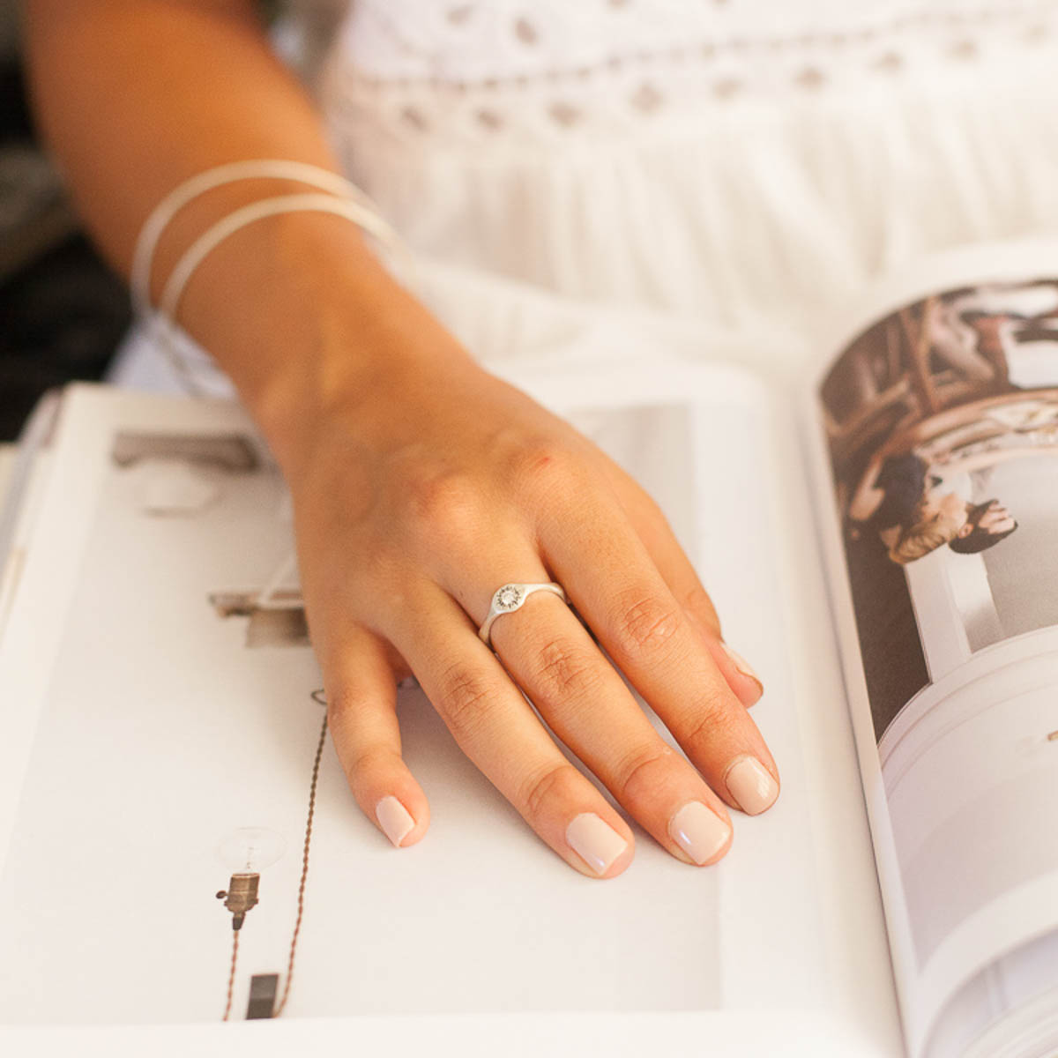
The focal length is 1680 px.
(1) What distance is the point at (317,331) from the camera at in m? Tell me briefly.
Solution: About 0.445 meters.
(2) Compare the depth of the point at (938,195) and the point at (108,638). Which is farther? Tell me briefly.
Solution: I think the point at (938,195).
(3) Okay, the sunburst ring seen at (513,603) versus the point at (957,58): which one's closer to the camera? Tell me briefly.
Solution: It's the sunburst ring seen at (513,603).
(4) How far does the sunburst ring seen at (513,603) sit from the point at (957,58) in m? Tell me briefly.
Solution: I get 0.256 meters.
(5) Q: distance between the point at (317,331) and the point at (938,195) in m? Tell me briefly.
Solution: I get 0.206 meters.
